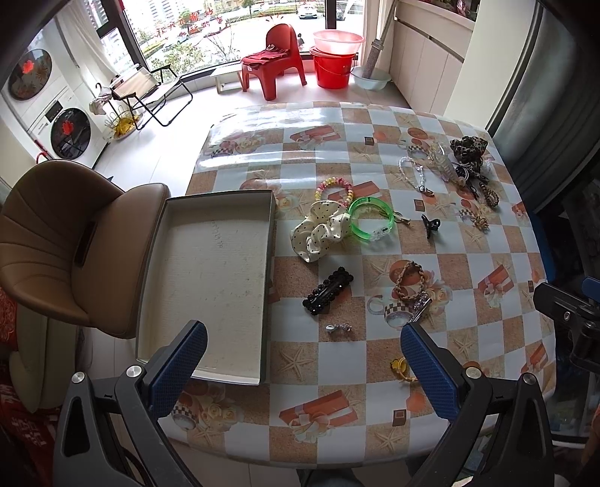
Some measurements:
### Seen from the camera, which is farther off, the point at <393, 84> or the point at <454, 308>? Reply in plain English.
Depth comparison of the point at <393, 84> and the point at <454, 308>: the farther is the point at <393, 84>.

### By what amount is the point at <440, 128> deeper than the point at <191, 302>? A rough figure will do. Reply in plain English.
From the camera, the point at <440, 128> is more distant than the point at <191, 302> by 117 mm.

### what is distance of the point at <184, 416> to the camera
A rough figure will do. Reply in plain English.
From the lens, the point at <184, 416> is about 258 mm away.

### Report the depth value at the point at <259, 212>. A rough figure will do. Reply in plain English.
From the viewpoint of this photo, the point at <259, 212> is 382 mm away.

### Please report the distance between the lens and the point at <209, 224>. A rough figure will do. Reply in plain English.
Measured from the camera, the point at <209, 224> is 378 mm away.

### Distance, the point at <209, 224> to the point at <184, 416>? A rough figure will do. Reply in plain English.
Between the point at <209, 224> and the point at <184, 416>, the distance is 325 mm.

